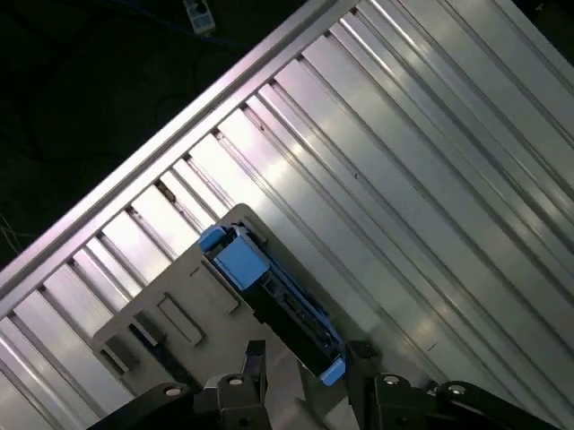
- front-most of pixel (x=150, y=277), the disk at (x=278, y=300): the disk at (x=278, y=300)
- pixel (x=254, y=28) depth: 122.0 cm
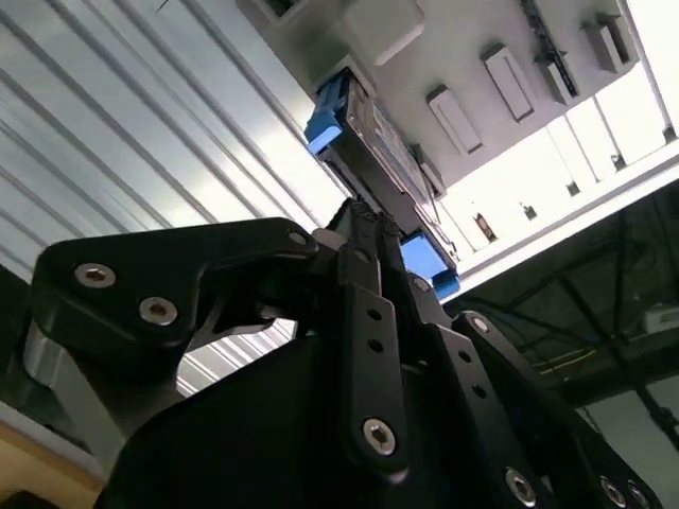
- front-most of pixel (x=236, y=214), the disk at (x=365, y=137): the disk at (x=365, y=137)
- pixel (x=116, y=384) depth: 6.8 cm
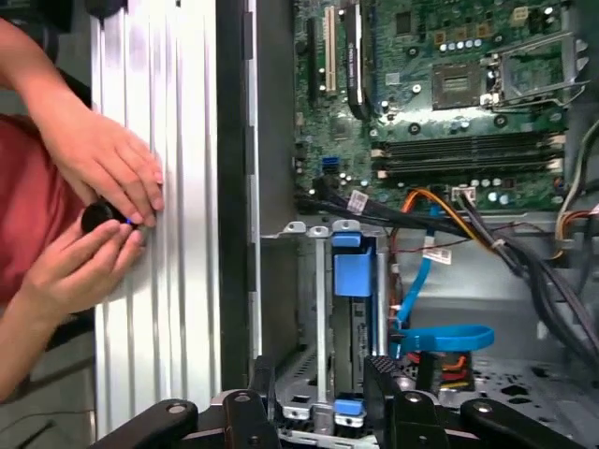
- front-most of pixel (x=230, y=309), the drive cage at (x=292, y=369): pixel (x=230, y=309)
- pixel (x=255, y=134) depth: 24.3 cm
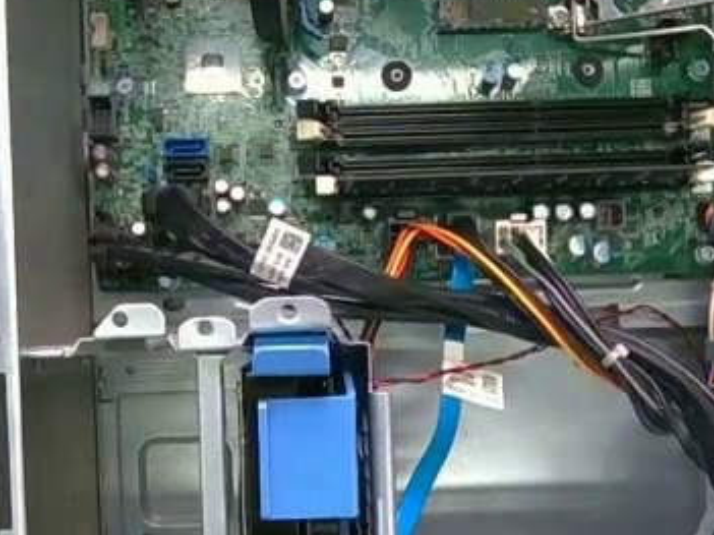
- front-most of pixel (x=15, y=489), pixel (x=668, y=501): pixel (x=15, y=489)
- pixel (x=656, y=515) depth: 33.4 cm
